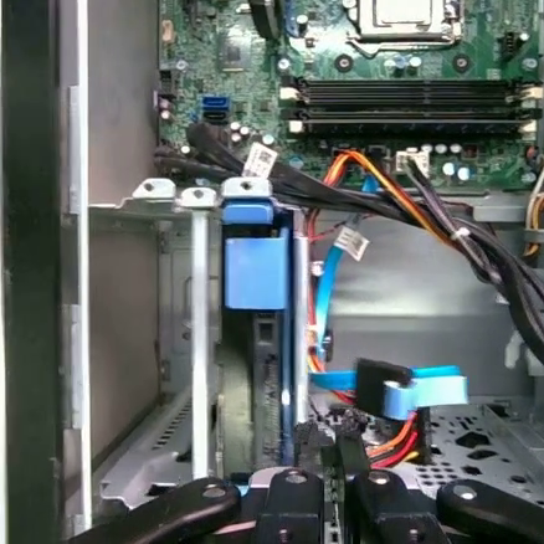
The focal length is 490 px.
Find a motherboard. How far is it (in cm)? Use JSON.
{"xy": [393, 54], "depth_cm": 31.3}
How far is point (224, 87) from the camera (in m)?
0.316
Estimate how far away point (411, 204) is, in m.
0.263
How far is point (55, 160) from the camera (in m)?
0.164
